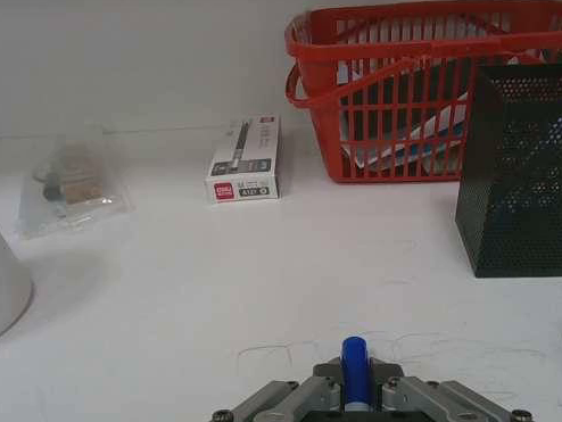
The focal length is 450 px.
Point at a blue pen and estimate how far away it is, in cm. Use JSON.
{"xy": [354, 365], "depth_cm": 19.9}
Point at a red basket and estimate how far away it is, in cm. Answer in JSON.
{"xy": [396, 102], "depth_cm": 32.7}
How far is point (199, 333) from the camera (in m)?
0.26
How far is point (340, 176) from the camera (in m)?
0.38
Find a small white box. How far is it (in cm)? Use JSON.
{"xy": [246, 160], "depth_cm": 38.5}
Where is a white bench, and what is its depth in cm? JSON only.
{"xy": [146, 369], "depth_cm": 23.6}
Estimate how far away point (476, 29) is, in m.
0.44
